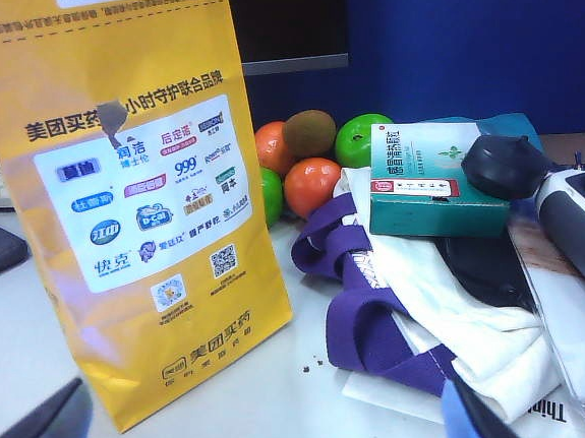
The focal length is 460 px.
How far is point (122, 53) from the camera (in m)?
0.229
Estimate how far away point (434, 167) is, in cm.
40.8
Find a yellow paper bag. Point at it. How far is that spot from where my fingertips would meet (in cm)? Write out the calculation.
Where the fingertips would meet: pixel (266, 384), depth: about 9.6 cm
Yellow paper bag: pixel (132, 187), depth: about 25.0 cm
Forward = object depth - fingertip depth = 25.0 - 9.6 = 15.4 cm
Right of the fingertips: about -8.7 cm
Down from the fingertips: about -4.6 cm
Total distance = sqrt(forward^2 + right^2 + down^2) = sqrt(15.4^2 + (-8.7)^2 + (-4.6)^2) = 18.3 cm
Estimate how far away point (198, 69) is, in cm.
26.7
